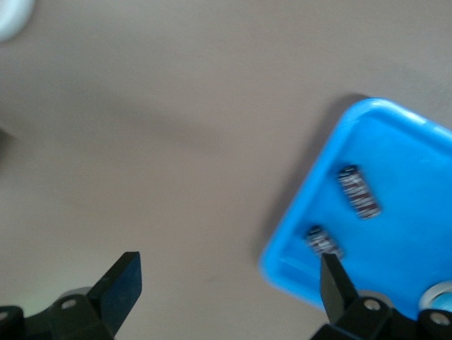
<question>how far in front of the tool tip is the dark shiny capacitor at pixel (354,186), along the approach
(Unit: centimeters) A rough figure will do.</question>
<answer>Looks like 19 centimeters.</answer>
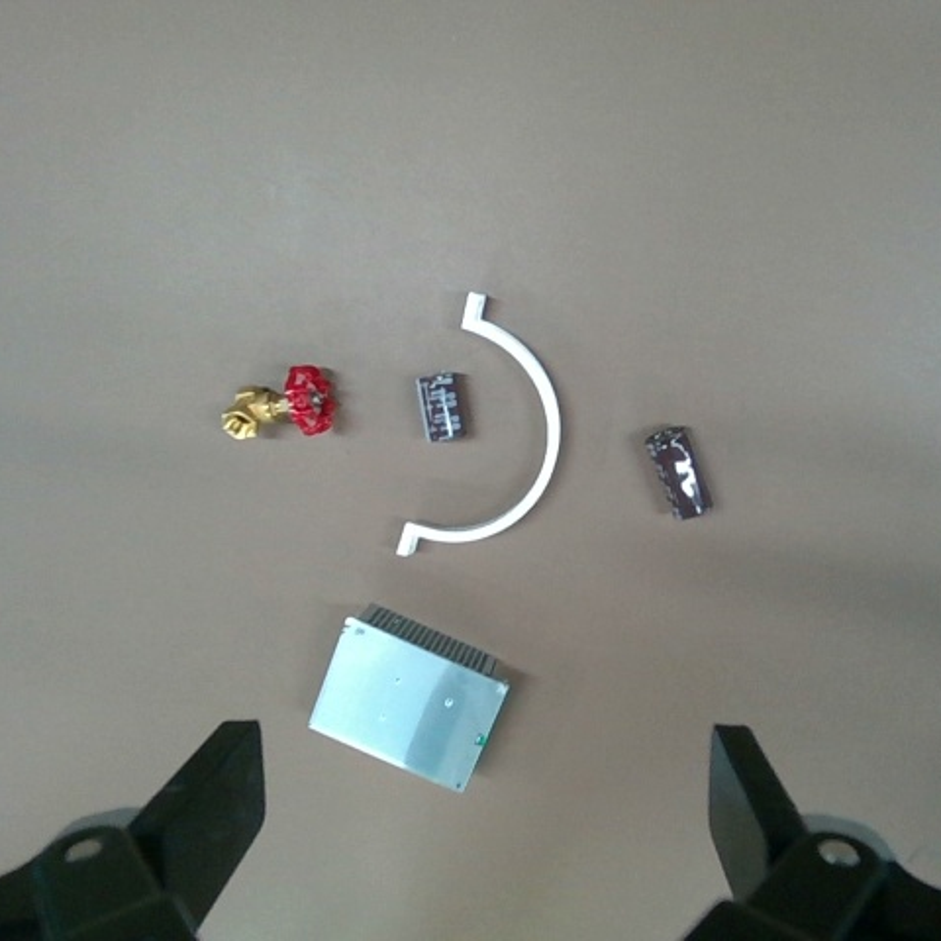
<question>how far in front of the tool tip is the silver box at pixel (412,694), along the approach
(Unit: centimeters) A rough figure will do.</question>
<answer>Looks like 39 centimeters.</answer>
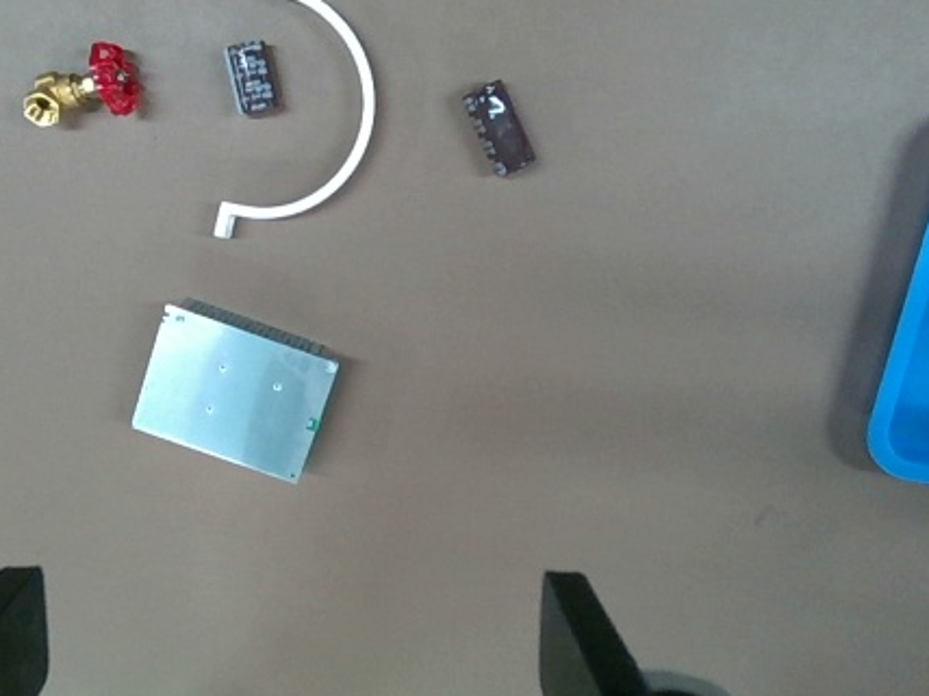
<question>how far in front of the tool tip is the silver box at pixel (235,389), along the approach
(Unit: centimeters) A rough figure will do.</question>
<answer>Looks like 44 centimeters.</answer>
